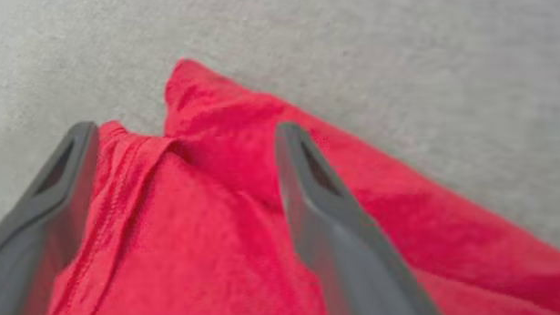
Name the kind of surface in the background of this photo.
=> A plain grey surface
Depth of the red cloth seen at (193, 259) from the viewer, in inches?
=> I'd say 7.2 inches.
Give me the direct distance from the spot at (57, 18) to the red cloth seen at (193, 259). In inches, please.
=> I get 9.7 inches.
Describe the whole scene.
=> A crumpled piece of bright red fabric, with a seam visible along one fold, lies on a plain grey surface. Two dark grey gripper fingers reach into the view from the lower part of the photo, one on the left and one nearer the middle. The image is slightly blurry.
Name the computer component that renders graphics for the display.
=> The graphics processing unit (GPU)
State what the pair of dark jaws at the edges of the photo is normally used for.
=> They are normally used for grasping and holding objects.
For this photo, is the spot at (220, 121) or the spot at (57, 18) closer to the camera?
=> It's the spot at (220, 121).
